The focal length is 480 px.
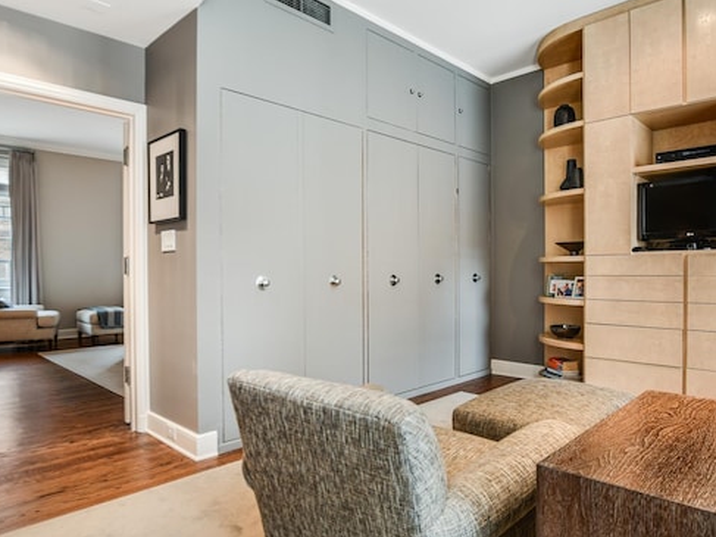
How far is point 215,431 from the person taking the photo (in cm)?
272

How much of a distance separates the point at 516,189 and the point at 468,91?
3.29 feet

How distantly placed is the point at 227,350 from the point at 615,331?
262 cm

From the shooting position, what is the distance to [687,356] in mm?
2966

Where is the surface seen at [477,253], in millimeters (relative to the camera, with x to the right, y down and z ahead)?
(1128, -140, 4408)

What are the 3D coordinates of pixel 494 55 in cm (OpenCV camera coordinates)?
(120, -186, 408)

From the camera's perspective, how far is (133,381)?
3.12 m

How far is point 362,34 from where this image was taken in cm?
344

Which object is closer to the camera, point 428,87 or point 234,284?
point 234,284

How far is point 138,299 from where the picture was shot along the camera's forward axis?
308cm

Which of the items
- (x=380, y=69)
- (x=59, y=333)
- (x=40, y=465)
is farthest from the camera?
(x=59, y=333)

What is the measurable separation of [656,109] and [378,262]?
7.14 ft

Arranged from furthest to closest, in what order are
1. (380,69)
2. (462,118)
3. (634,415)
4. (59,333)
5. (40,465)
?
(59,333), (462,118), (380,69), (40,465), (634,415)

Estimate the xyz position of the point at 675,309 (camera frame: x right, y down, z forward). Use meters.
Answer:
(2.10, 0.27, 3.00)

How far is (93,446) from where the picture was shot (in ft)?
9.51

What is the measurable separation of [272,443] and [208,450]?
167cm

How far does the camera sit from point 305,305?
309cm

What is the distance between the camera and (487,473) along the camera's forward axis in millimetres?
1153

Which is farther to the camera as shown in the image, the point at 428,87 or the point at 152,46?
the point at 428,87

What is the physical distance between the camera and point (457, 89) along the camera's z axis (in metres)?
4.22

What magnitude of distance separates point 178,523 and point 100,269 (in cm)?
657

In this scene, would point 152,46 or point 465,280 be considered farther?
point 465,280

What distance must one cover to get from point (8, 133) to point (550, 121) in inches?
269
